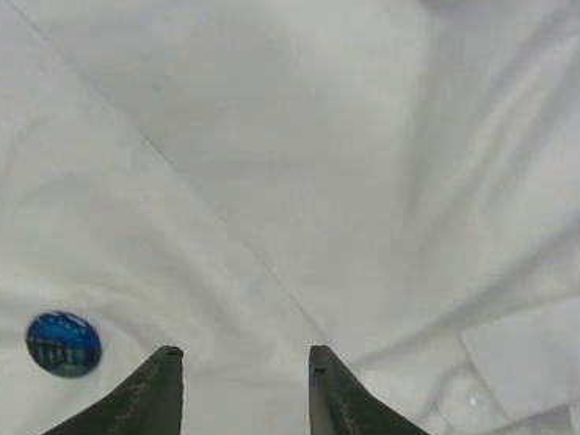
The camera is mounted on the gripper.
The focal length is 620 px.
how far the cloth at (x=245, y=134) from gripper fingers
=> I'd put it at 0.218 m.
